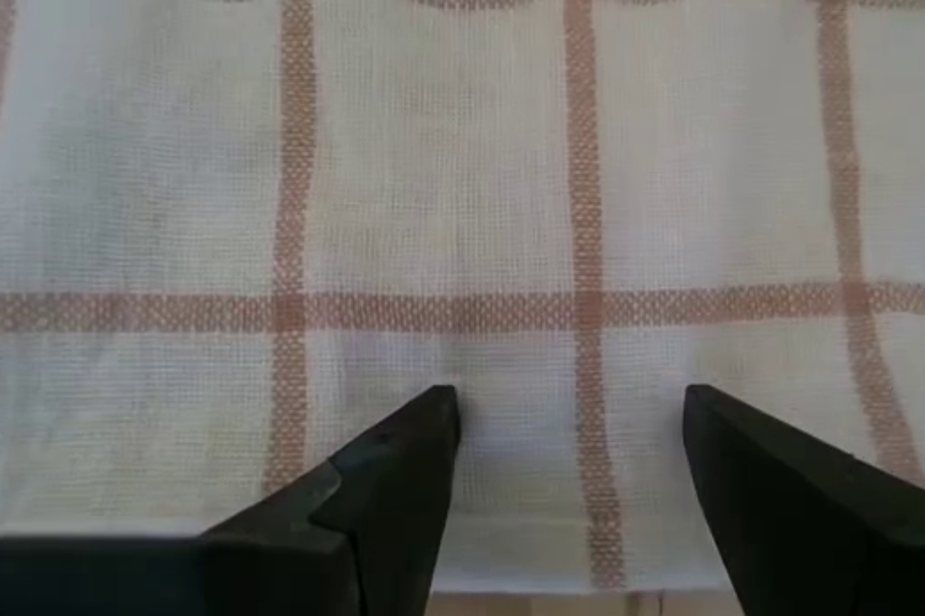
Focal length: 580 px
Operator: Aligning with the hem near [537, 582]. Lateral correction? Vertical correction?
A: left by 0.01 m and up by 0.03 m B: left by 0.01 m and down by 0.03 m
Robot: B
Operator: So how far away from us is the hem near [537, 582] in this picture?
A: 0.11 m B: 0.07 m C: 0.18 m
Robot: A
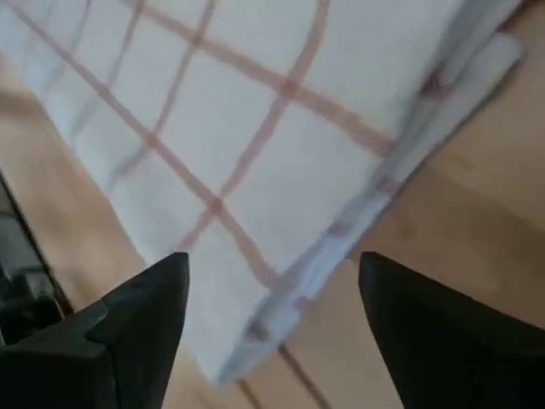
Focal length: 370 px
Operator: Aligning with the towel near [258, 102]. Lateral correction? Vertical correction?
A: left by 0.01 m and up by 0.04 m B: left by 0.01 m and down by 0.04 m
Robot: A
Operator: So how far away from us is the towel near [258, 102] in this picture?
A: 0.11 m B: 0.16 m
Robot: B
